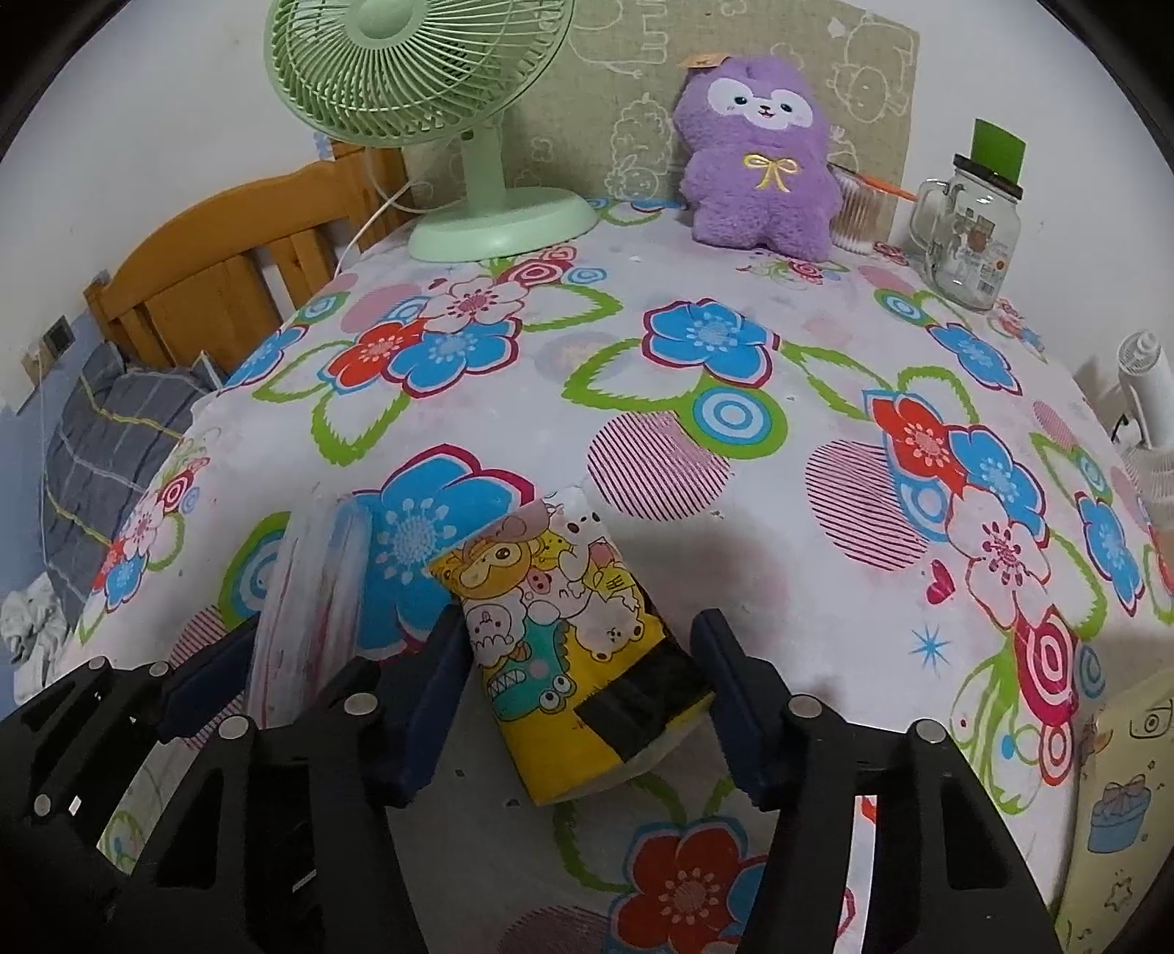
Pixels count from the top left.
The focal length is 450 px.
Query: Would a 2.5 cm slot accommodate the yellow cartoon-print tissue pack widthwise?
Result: no
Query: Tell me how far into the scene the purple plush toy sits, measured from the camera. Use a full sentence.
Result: The camera is separated from the purple plush toy by 25.2 cm.
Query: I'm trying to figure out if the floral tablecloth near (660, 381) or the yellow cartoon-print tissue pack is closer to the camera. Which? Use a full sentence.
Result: Comparing the floral tablecloth with the yellow cartoon-print tissue pack, the nearer to the camera is the yellow cartoon-print tissue pack.
